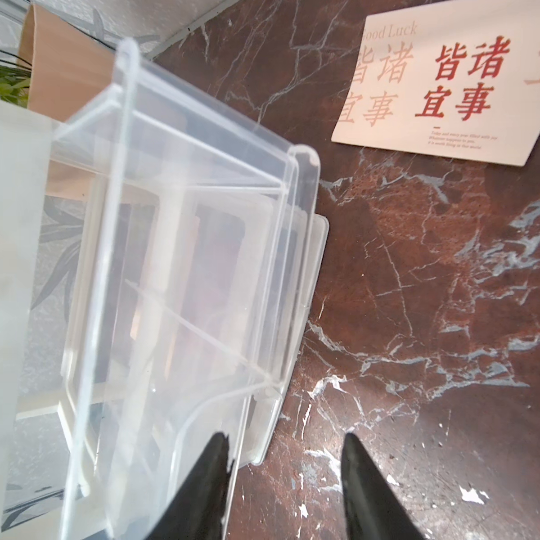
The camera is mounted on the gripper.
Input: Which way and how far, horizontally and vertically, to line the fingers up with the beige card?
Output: Right 12.0 centimeters and up 11.2 centimeters.
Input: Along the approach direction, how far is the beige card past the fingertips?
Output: 17.7 centimeters.
